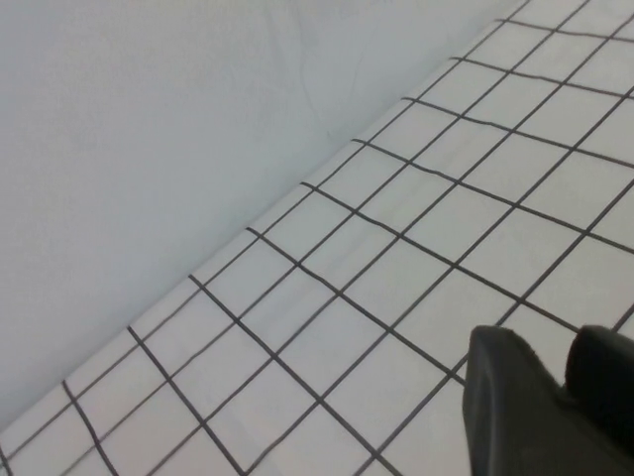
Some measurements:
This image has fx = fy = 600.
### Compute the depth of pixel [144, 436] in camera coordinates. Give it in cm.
I'd estimate 33 cm.

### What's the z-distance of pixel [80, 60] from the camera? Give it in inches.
The camera is 12 in from pixel [80, 60].

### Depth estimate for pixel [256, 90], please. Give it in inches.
Somewhere near 15 in.

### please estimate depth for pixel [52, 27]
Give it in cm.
It's roughly 29 cm from the lens.

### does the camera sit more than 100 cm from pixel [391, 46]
no

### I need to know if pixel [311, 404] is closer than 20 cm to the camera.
no

